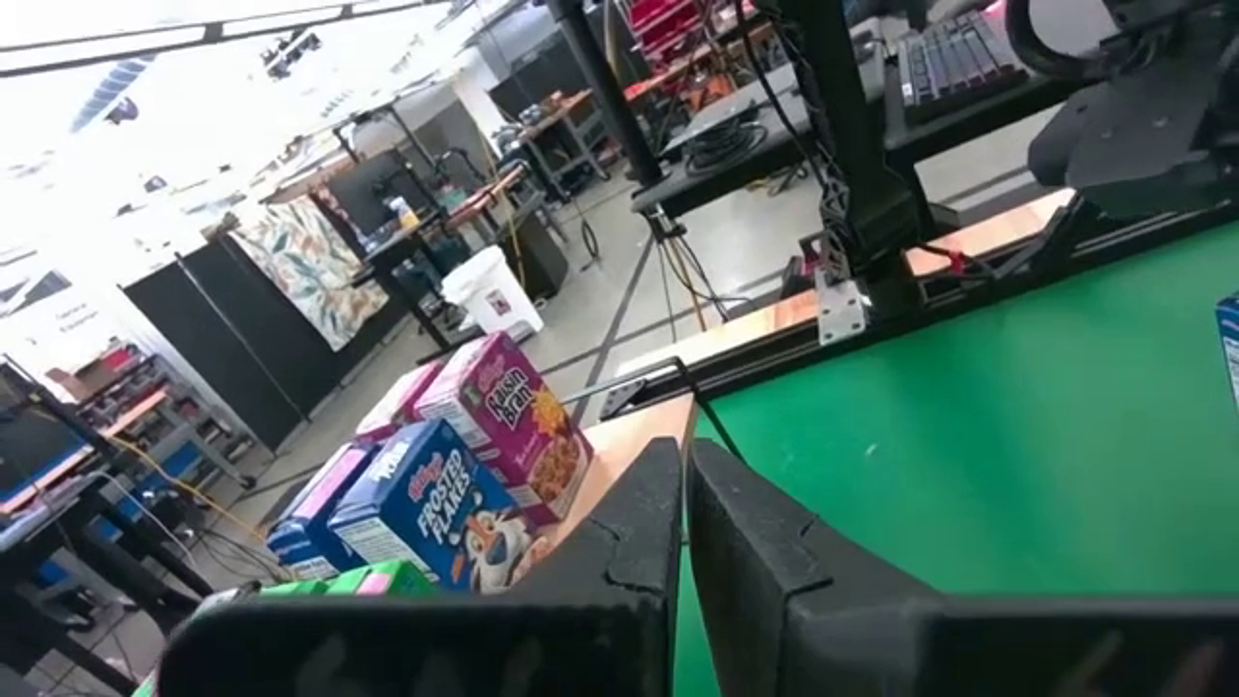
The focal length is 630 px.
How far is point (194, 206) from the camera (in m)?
4.857
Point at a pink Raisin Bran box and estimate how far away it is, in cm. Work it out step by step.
Position in the image: (488, 393)
Opposite edges: (447, 361), (577, 483)
Span in the image = sqrt((577 - 447)**2 + (483 - 361)**2) = 178 px
Physical span ~ 12.6 cm
Depth = focal length * physical span / span in the image = 630 * 12.6 / 178 = 44.6 cm
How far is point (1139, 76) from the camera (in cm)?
26.6
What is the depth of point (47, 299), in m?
4.171
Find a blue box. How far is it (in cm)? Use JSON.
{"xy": [428, 512], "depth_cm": 32.8}
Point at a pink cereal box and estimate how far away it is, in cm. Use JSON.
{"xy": [397, 405], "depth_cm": 43.1}
